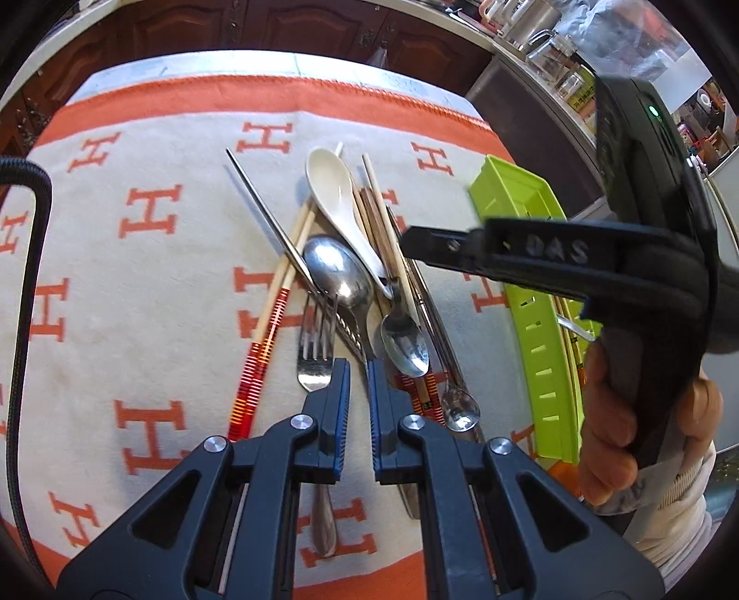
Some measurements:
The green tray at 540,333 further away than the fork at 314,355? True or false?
true
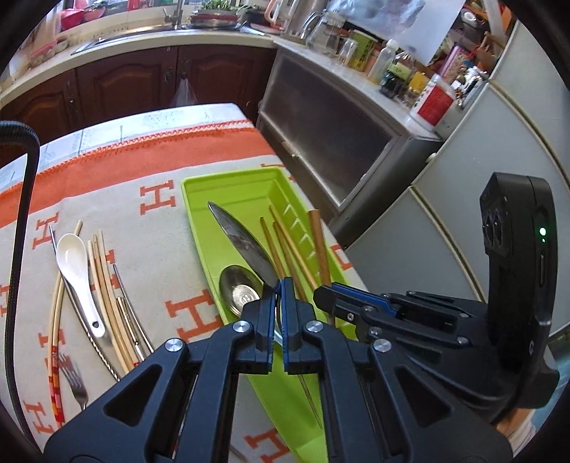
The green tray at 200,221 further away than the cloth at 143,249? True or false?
true
